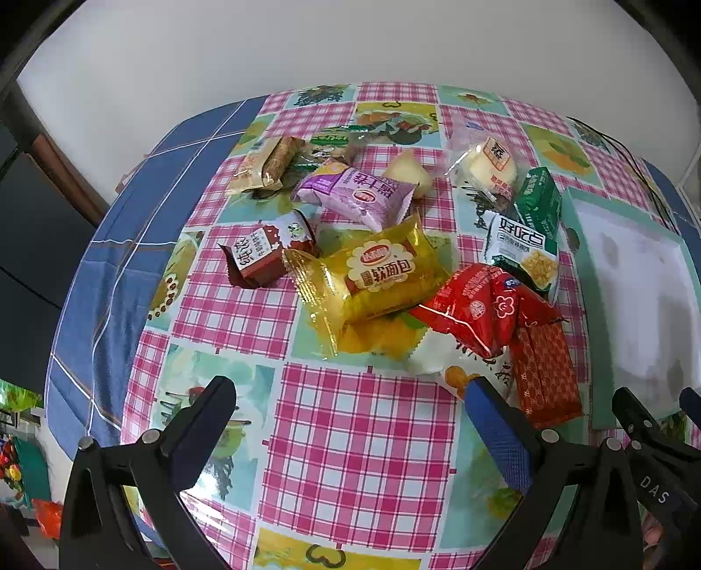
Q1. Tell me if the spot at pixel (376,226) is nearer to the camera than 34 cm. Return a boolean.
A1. true

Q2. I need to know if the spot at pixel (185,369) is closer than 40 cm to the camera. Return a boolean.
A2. true

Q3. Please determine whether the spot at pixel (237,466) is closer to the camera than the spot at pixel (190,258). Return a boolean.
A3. true

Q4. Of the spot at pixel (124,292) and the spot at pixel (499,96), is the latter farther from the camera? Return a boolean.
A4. true

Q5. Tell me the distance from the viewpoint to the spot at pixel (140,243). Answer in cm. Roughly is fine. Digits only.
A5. 27

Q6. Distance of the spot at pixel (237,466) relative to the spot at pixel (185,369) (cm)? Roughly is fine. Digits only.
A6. 9

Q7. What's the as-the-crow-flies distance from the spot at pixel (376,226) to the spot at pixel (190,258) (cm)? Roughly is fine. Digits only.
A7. 19

